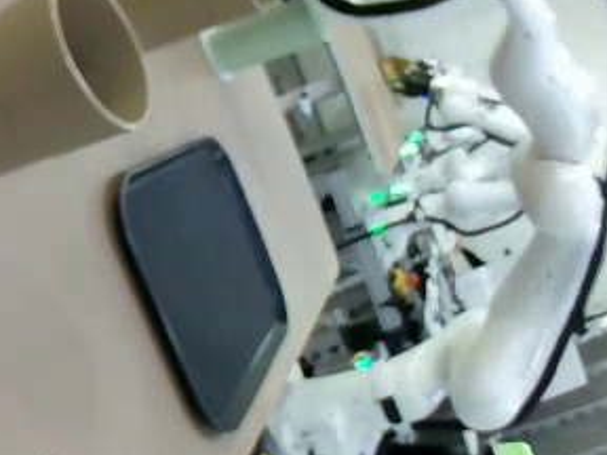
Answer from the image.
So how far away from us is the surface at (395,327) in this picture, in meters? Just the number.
2.655
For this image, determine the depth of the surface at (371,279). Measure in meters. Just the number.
2.594
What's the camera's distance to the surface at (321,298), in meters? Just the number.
1.186
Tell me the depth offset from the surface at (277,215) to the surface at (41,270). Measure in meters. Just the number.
-0.586
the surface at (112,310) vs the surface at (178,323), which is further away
surface at (178,323)
